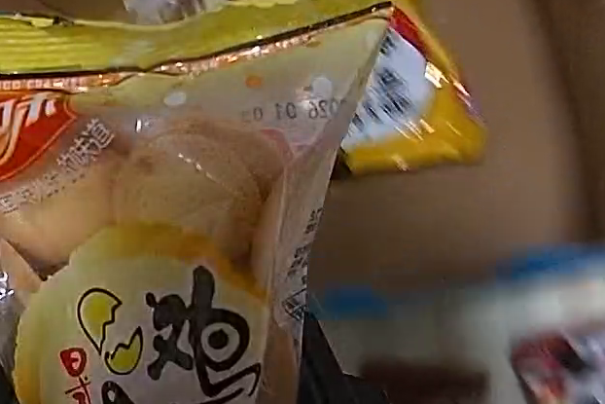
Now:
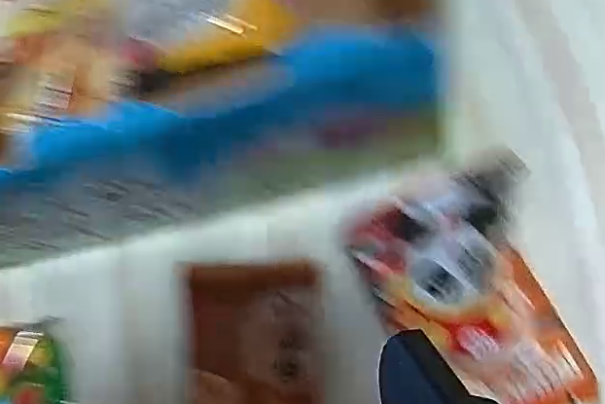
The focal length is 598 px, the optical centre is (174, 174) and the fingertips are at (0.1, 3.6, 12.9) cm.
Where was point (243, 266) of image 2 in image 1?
[419, 366]
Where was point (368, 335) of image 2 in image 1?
out of view
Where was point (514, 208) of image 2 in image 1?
out of view
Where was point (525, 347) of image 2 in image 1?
out of view
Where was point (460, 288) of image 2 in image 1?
out of view
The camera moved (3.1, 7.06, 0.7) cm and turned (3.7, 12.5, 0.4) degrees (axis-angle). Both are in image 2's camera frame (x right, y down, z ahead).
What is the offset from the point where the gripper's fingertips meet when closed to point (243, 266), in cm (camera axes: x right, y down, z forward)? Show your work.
Same point in image 1: (419, 366)
Lens distortion: too large to triangulate
Depth by eye: about 28.1 cm
Right of the camera = (x - centre x) * depth / focal length = (243 - 174) * 28.1 / 598 = 3.2 cm
Down from the camera = (y - centre y) * depth / focal length = (266 - 174) * 28.1 / 598 = 4.3 cm
From the fingertips = (right, down, depth) - fingertips = (3.2, 4.3, 28.1) - (0.1, 3.6, 12.9) = (3.1, 0.7, 15.2) cm
Would closing now pinch that exact spot? no
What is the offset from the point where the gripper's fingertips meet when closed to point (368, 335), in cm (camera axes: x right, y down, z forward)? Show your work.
Same point in image 1: out of view, so can't triangulate
Depth by eye: about 24.6 cm
Right of the camera: about 8.5 cm
Down from the camera: about 7.0 cm
From the fingertips = (right, down, depth) - fingertips = (8.5, 7.0, 24.6) - (0.1, 3.6, 12.9) = (8.4, 3.4, 11.7) cm
Would closing now pinch that exact spot? no
